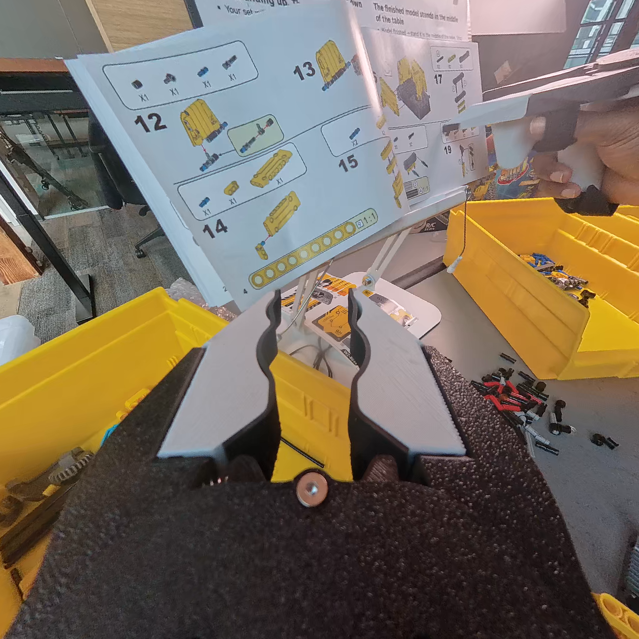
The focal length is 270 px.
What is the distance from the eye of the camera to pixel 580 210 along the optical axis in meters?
0.269

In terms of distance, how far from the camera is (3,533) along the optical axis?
20.1cm

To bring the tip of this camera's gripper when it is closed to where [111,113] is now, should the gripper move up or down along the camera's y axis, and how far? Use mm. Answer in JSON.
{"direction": "up", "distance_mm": 78}

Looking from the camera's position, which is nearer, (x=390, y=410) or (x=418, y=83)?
(x=390, y=410)

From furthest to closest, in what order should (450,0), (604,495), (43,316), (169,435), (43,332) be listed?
1. (43,316)
2. (43,332)
3. (450,0)
4. (604,495)
5. (169,435)

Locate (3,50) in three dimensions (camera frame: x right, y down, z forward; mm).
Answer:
(-2356, -2001, 1996)

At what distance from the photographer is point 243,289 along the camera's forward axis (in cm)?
15.3

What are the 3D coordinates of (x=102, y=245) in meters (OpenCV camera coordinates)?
(-1.761, -0.602, 2.171)

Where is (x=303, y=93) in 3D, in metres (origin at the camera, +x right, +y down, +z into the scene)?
(-0.009, -0.131, 0.155)

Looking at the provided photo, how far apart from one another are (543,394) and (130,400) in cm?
42.0

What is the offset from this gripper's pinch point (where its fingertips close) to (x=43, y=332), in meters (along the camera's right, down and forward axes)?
(-1.424, 0.080, 1.228)

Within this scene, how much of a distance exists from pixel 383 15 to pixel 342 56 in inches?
3.84

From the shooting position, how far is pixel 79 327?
0.740 ft

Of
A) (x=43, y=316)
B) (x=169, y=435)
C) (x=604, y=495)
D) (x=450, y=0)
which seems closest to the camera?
(x=169, y=435)

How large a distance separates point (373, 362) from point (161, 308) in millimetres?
259

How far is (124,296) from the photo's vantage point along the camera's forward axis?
5.352 feet

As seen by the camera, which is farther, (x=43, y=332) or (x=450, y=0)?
(x=43, y=332)

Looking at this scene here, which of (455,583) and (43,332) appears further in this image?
(43,332)

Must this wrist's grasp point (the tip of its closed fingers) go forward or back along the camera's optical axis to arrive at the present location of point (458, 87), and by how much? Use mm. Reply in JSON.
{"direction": "forward", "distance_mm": 111}

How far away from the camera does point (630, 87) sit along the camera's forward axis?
0.193 m

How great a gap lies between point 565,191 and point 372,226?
9.14 inches

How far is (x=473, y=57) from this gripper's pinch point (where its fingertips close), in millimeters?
317

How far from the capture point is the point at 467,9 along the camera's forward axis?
0.259 meters

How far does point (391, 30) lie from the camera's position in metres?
0.214

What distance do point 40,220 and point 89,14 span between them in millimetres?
1748

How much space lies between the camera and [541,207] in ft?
1.441

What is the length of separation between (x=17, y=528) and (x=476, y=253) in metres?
0.540
